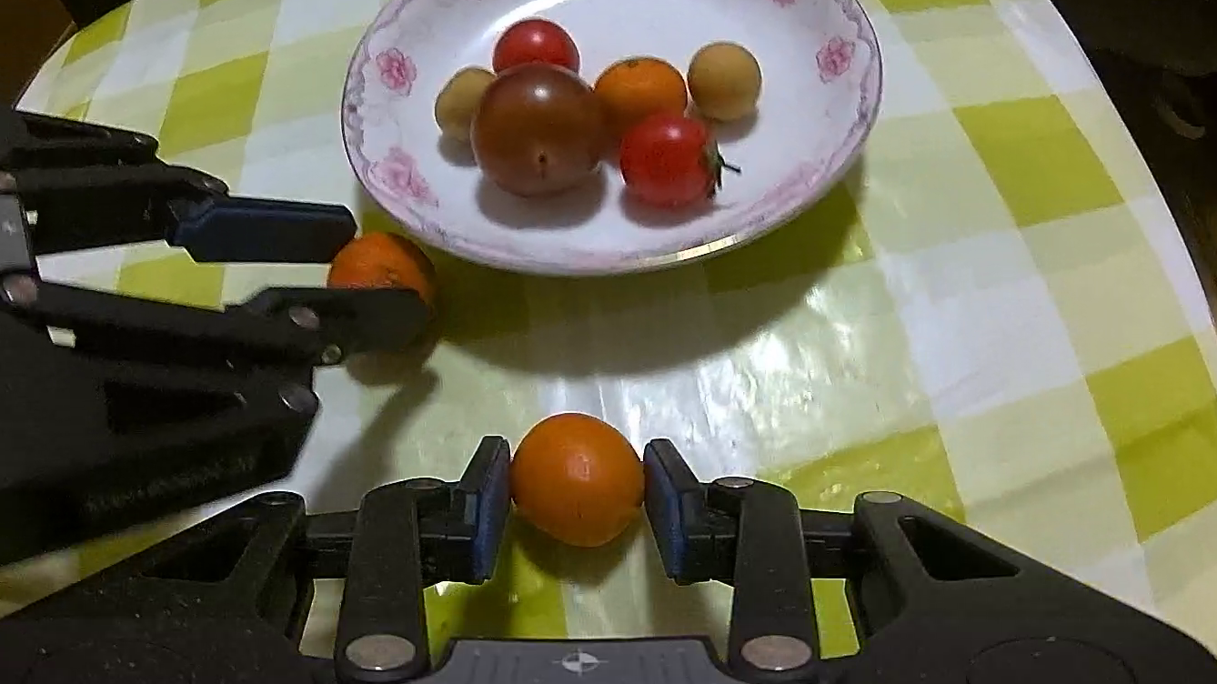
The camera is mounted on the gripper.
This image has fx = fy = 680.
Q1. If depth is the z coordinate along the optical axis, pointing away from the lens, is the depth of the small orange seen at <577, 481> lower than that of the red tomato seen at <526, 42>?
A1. yes

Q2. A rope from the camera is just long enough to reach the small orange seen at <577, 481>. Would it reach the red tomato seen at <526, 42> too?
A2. no

